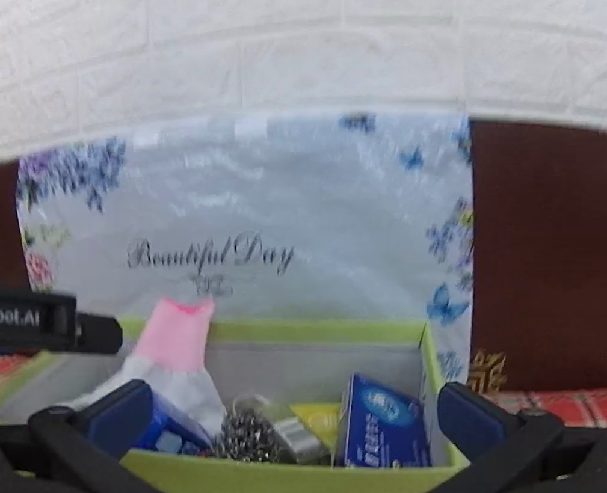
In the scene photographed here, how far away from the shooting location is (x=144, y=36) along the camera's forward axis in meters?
0.397

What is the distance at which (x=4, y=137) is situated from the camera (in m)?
0.459

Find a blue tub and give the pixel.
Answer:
[166,429]

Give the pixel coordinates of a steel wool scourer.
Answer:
(246, 436)

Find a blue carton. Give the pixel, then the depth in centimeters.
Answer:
[383,419], 26.4 centimeters

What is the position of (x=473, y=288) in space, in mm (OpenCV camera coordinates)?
(142, 34, 355)

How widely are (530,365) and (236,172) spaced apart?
312 mm

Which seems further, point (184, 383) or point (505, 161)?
point (505, 161)

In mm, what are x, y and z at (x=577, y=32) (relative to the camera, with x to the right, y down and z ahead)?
(244, -195, 312)

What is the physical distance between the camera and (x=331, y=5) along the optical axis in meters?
0.357

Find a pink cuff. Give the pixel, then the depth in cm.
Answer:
(178, 341), 29.8 cm

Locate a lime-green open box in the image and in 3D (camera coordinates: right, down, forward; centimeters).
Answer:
[286,472], at (-0.7, 9.4, 17.0)

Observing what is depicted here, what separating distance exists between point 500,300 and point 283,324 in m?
0.184

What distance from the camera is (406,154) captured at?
34.8 cm

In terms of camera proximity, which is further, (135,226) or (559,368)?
(135,226)

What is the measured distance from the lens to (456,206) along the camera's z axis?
13.66 inches

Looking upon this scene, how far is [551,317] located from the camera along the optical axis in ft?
1.125

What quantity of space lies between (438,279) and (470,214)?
60 millimetres

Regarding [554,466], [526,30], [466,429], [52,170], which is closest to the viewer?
[554,466]

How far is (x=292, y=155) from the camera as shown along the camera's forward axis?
368 millimetres

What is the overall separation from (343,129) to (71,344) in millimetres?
277

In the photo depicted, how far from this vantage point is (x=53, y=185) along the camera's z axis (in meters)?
0.425
